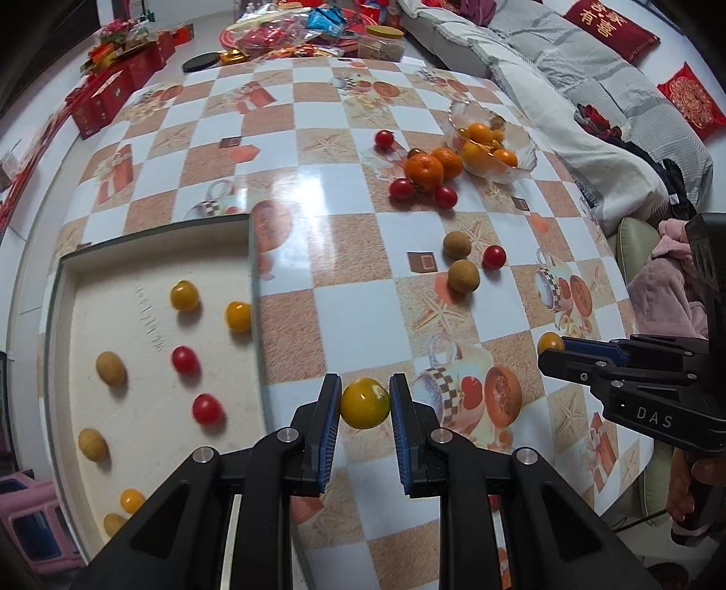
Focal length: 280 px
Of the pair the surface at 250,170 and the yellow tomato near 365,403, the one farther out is the surface at 250,170.
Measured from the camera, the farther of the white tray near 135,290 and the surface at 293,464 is the white tray near 135,290.
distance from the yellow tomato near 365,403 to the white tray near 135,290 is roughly 20.7cm
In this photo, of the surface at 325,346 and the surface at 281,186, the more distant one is the surface at 281,186.
